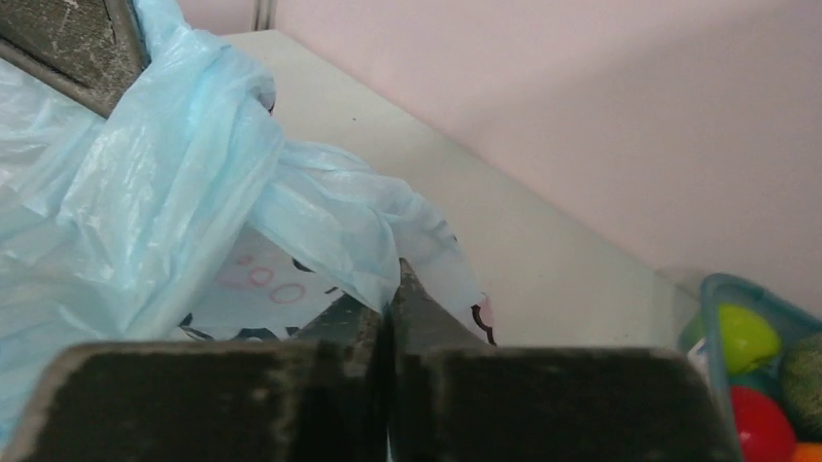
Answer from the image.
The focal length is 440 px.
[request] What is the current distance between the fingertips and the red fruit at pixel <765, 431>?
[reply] 428 mm
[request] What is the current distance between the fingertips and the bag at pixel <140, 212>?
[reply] 77 mm
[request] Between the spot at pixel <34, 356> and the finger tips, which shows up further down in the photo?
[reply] the spot at pixel <34, 356>
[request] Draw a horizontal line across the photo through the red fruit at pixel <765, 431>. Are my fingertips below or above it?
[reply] above
